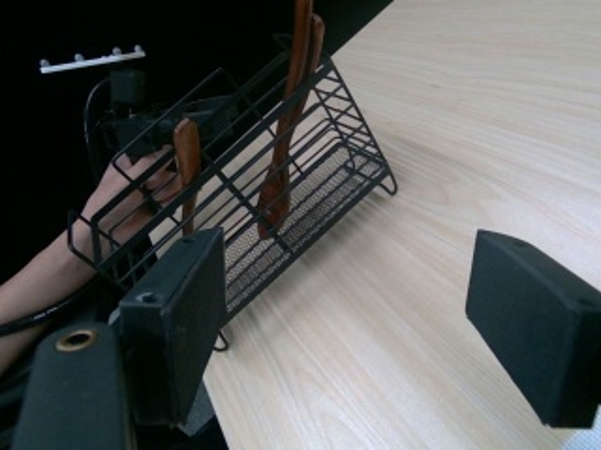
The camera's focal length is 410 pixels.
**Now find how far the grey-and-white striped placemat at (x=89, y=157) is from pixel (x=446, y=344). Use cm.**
I don't see the grey-and-white striped placemat anywhere in the frame.

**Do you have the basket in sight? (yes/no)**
Yes

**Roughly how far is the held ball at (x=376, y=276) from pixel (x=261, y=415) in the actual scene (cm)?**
I'd need a view that shows the held ball, and this one doesn't.

